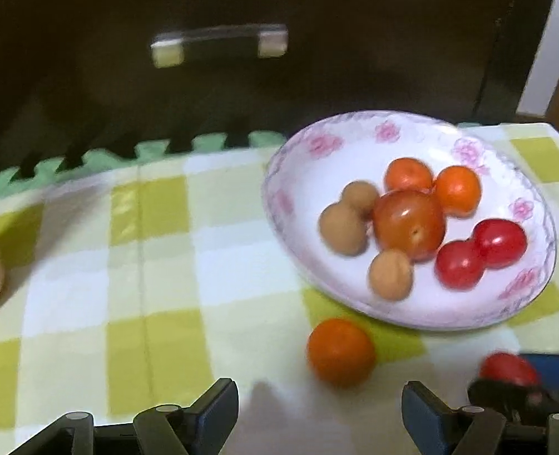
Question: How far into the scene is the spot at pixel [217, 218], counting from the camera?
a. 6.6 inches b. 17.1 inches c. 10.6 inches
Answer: c

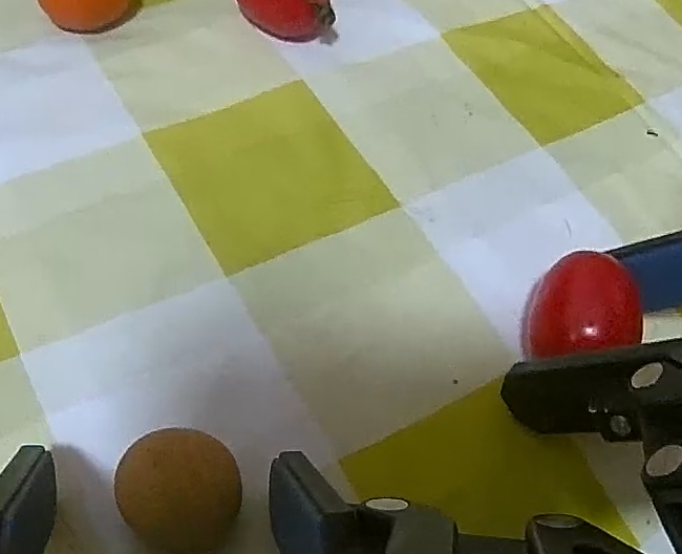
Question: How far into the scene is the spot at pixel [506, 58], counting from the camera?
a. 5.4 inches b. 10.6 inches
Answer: b

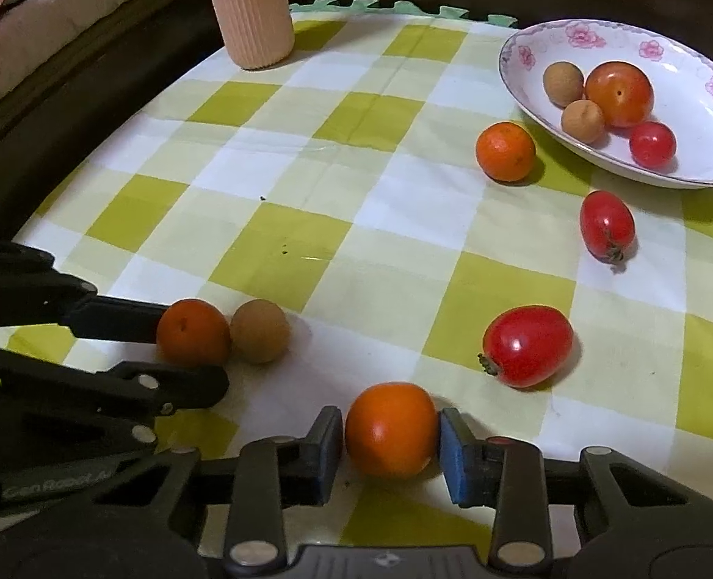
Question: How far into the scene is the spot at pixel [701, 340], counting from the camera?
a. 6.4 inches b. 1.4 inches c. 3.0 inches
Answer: a

